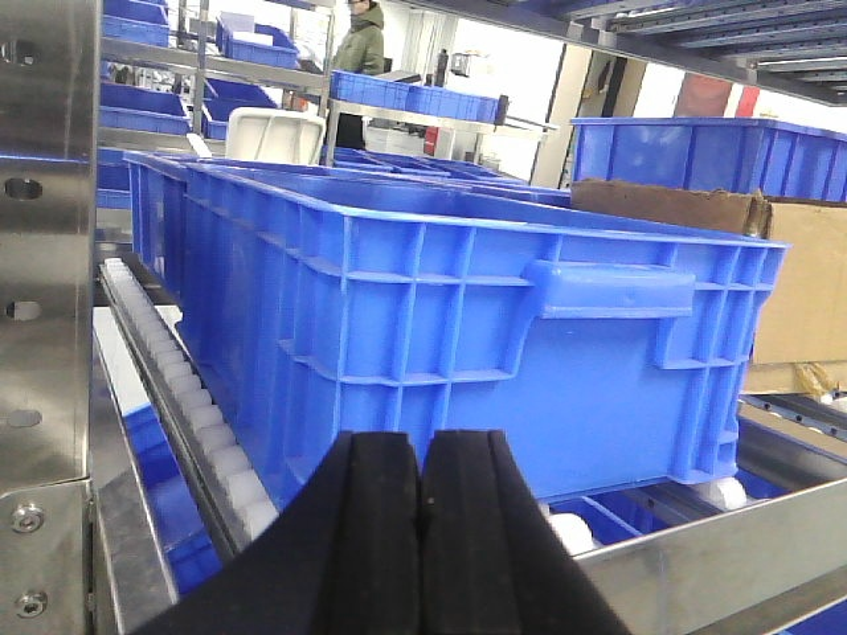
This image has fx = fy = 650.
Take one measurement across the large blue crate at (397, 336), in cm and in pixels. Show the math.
True size ≈ 46.4 cm
Edge pixels: (181, 329), (749, 348)
Size in pixels = √((749 − 181)² + (348 − 329)²) = 568 px
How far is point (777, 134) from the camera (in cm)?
108.8
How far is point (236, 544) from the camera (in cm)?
35.8
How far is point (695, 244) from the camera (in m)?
0.37
